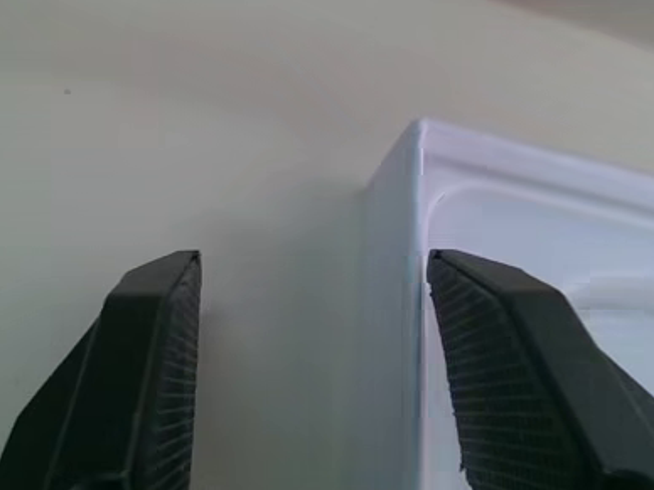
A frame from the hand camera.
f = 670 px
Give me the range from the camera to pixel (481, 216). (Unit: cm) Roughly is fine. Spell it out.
Thirteen centimetres.

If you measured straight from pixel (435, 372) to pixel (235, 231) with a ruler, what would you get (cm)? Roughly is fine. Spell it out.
Four centimetres.

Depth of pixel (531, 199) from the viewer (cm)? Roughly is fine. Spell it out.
Thirteen centimetres.

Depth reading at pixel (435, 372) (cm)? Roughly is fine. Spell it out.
Twelve centimetres.

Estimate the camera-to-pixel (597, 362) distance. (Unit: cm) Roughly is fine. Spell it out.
Seven centimetres.

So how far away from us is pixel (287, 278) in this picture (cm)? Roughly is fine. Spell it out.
Twelve centimetres.

